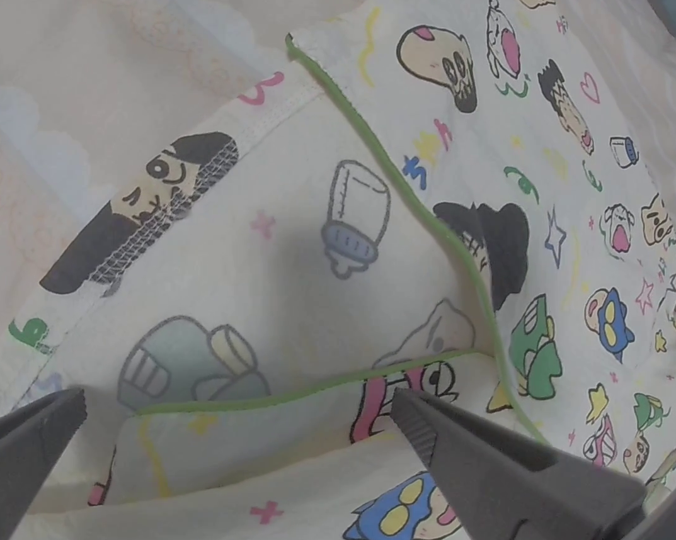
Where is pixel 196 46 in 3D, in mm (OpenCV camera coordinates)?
(-42, -74, 85)

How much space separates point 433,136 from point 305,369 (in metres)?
0.091

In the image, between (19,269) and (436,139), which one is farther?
(436,139)

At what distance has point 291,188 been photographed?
9.5 cm

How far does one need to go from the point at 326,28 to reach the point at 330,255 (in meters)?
0.085

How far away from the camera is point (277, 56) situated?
3.80 inches

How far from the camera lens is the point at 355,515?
106 millimetres

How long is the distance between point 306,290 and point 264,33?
0.296 ft

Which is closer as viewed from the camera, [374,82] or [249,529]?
[249,529]

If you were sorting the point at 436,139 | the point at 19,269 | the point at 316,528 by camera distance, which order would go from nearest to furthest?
the point at 19,269 → the point at 316,528 → the point at 436,139

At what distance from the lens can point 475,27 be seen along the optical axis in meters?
0.142

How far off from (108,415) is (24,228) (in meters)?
0.060

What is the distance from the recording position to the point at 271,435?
0.296 ft

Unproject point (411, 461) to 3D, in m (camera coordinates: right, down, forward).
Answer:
(0.029, 0.067, 0.111)

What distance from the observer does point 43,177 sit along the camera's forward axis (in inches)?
2.56

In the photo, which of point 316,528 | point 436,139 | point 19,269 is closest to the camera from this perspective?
point 19,269

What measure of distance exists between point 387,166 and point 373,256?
3.0 centimetres

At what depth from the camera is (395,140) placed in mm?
108

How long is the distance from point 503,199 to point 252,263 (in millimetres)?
103

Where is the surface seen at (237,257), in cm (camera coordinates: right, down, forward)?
(-2.8, -0.3, 8.9)

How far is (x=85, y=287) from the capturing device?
0.232 feet

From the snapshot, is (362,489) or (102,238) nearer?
(102,238)

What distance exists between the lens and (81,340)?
7.0cm
